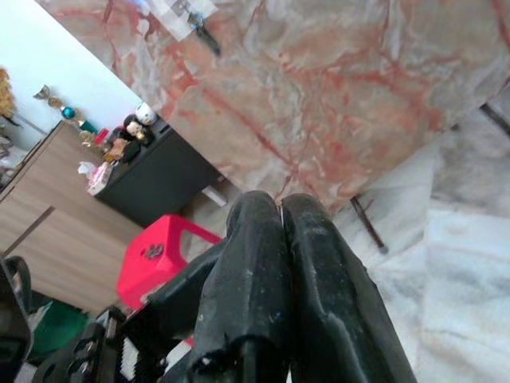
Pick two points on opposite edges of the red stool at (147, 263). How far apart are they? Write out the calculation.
Real size ≈ 35.1 cm
Edge pixels: (116, 290), (194, 225)
Size in the image = √((194 − 116)² + (290 − 225)²) = 102 px
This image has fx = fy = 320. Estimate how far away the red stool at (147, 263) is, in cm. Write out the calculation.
Depth = focal length × real size ÷ size in the image = 320 × 35.1 ÷ 102 = 110.1 cm
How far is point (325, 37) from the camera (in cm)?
70.3
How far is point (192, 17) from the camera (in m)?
0.66
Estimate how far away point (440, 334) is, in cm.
78.2
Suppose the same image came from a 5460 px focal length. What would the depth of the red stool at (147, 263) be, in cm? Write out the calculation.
Depth = focal length × real size ÷ size in the image = 5460 × 35.1 ÷ 102 = 1878.9 cm
